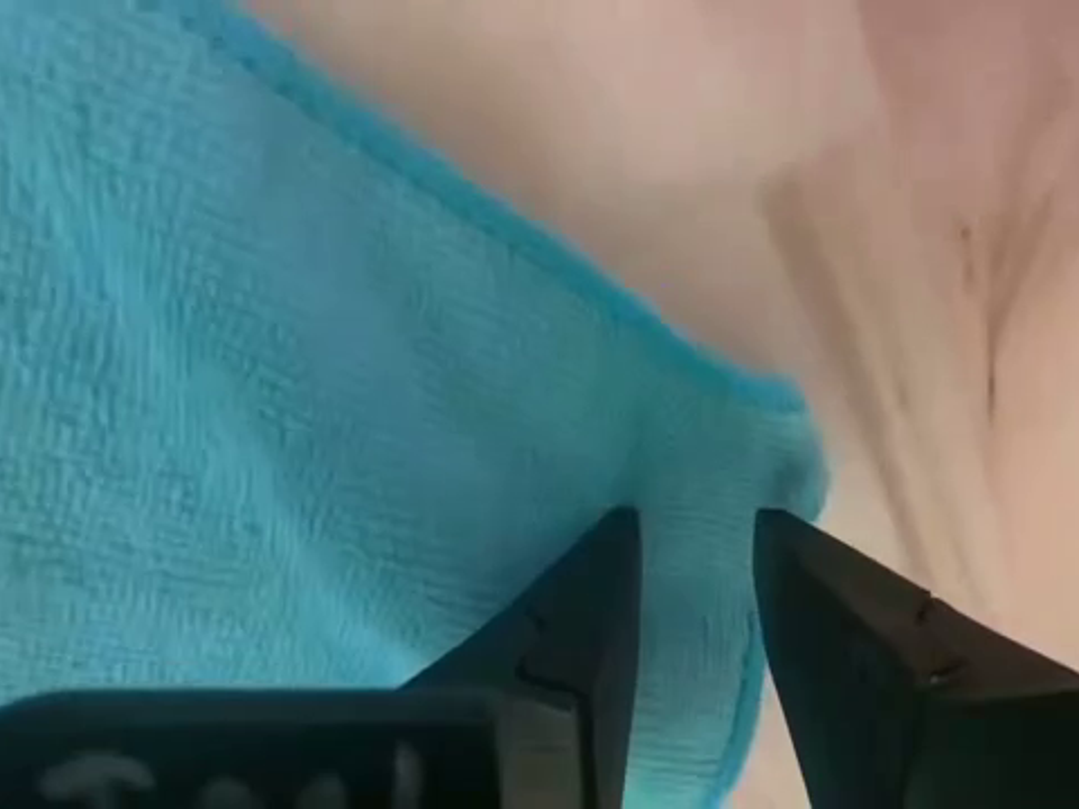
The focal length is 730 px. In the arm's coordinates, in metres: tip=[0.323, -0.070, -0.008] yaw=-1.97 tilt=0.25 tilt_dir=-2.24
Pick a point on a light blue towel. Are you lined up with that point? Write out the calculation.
Light blue towel: pixel (293, 396)
Going straight down, the gripper lands at: (691, 517)
Offset right in the image ~ -0.052 m
Offset up in the image ~ 0.026 m
Image right, in the arm's axes = (cos(yaw), sin(yaw)) = (cos(-1.97), sin(-1.97)) = (-0.389, -0.921)
Image up, in the arm's axes = (-sin(yaw), cos(yaw)) = (0.921, -0.389)
Move = offset right * image right + offset up * image up = -0.052 * (-0.389, -0.921) + 0.026 * (0.921, -0.389) = (0.044, 0.038) m
New position = tip + move = (0.323, -0.070) + (0.044, 0.038) = (0.367, -0.032) m
Length of the move = sqrt(0.044**2 + 0.038**2) = 0.058 m
Lined up (within 0.02 m)? 0.058 >= 0.02, so no
